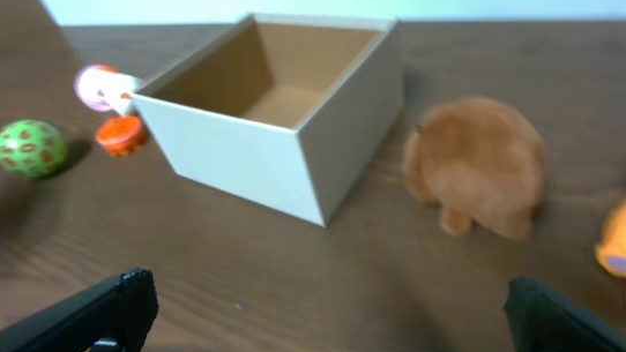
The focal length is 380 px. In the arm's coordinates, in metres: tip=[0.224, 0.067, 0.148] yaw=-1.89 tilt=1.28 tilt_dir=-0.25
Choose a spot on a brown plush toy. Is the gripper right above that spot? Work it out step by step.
Brown plush toy: at (474, 164)
Spot straight below the gripper: below the image
Gap right in the image: about 0.077 m
Gap up in the image: about 0.137 m
Image right, in the arm's axes = (cos(yaw), sin(yaw)) = (cos(-1.89), sin(-1.89)) = (-0.314, -0.949)
Image up, in the arm's axes = (-sin(yaw), cos(yaw)) = (0.949, -0.314)
Move = gap right * image right + gap up * image up = 0.077 * (-0.314, -0.949) + 0.137 * (0.949, -0.314) = (0.106, -0.116) m
Goal = tip + move = (0.224, 0.067) + (0.106, -0.116) = (0.330, -0.049) m
Distance to move = sqrt(0.106^2 + (-0.116)^2) = 0.157 m
Lined up (within 0.02 m)? 0.157 >= 0.02, so no
